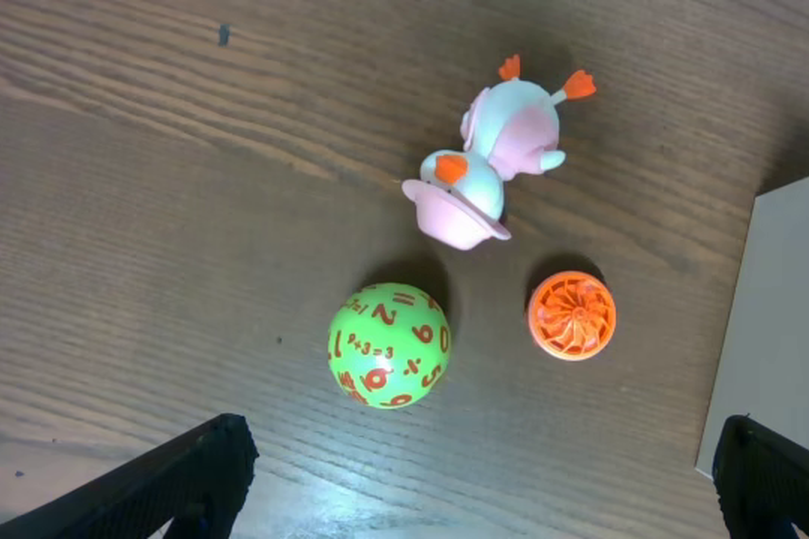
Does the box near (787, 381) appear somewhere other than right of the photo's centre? no
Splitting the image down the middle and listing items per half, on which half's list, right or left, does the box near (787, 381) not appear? left
